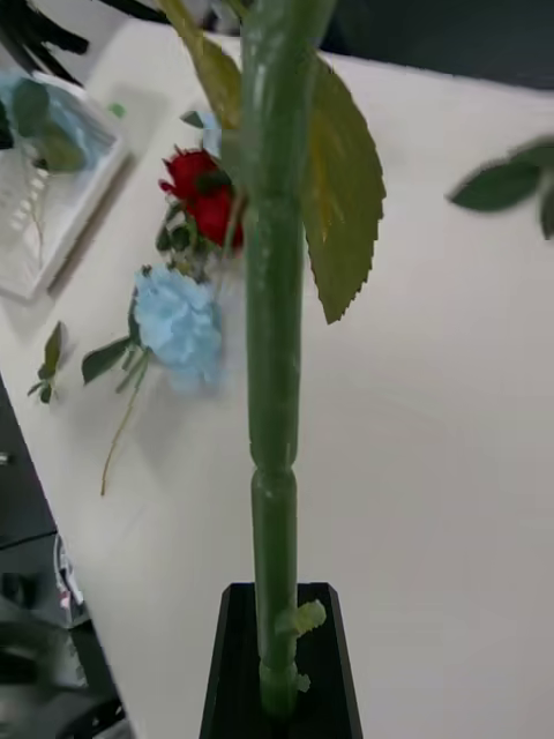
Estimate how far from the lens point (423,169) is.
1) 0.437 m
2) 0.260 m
1
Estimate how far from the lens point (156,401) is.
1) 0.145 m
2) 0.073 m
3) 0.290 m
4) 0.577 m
4
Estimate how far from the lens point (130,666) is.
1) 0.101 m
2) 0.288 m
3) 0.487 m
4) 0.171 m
3
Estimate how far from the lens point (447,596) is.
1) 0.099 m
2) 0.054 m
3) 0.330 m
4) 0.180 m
3
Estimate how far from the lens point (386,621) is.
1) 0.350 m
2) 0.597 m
1
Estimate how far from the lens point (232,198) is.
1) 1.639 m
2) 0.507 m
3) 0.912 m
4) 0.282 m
2
